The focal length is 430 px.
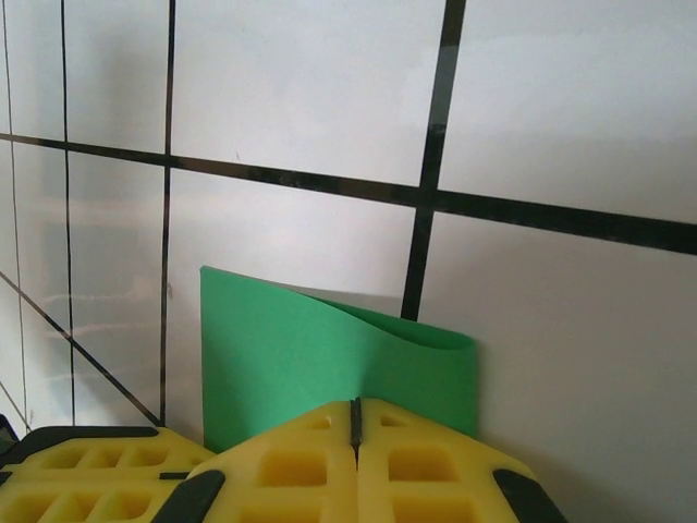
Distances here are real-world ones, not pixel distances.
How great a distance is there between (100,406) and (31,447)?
3.18 inches

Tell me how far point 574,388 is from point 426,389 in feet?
0.089

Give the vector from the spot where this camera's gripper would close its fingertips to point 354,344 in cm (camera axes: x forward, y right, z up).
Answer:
(0.3, -0.1, 1.7)

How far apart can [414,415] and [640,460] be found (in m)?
0.036

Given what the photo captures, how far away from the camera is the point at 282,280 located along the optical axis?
0.111m

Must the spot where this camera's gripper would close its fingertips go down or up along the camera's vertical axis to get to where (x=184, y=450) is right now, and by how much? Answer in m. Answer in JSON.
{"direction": "down", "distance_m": 0.023}

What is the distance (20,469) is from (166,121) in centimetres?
11.2

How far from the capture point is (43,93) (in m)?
0.220

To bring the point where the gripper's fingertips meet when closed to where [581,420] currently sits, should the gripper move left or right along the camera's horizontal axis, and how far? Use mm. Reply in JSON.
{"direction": "right", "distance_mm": 35}

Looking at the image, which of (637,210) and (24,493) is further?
(24,493)

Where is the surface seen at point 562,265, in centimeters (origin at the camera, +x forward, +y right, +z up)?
(6.7, 3.4, 0.0)

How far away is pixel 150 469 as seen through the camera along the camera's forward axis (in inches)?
4.90

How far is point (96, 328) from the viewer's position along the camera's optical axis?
0.656 feet

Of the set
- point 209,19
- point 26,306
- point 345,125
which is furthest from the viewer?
point 26,306

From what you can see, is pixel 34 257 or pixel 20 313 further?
pixel 20 313

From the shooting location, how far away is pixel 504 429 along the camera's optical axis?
0.076m

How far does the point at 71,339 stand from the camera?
22.7 cm

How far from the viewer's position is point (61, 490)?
112mm

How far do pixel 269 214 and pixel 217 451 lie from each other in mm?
83

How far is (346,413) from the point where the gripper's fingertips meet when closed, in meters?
0.013

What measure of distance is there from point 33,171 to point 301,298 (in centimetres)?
22.6

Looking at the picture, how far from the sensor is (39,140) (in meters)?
0.229

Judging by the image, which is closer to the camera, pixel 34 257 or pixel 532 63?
pixel 532 63

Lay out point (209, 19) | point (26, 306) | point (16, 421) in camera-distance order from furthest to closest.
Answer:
point (16, 421), point (26, 306), point (209, 19)

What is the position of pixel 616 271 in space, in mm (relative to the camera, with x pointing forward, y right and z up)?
(62, 39, -1)

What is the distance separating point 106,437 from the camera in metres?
0.137

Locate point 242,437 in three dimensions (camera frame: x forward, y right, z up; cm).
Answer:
(13.0, -3.2, -5.2)
